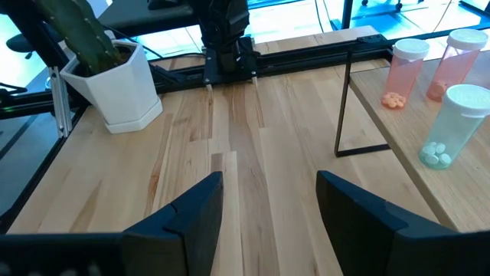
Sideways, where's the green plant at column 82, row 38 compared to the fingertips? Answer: left by 278mm
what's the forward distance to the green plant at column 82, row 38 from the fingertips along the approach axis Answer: 324mm
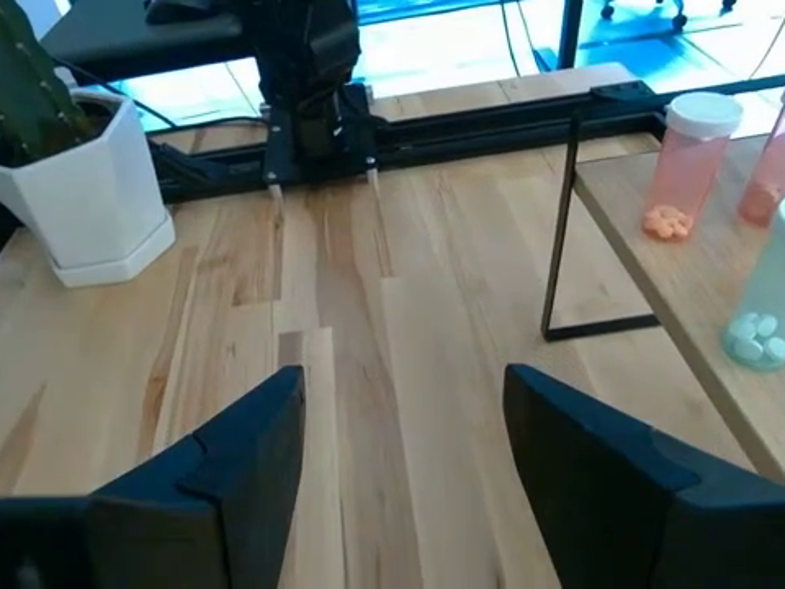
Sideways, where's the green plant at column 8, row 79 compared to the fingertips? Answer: left by 274mm
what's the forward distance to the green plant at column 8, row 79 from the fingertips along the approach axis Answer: 325mm
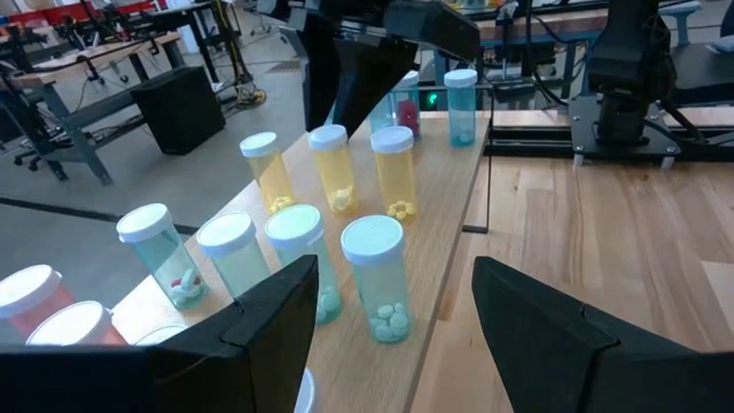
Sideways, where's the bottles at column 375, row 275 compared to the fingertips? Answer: left by 8mm
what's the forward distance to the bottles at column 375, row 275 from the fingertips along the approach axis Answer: 38mm
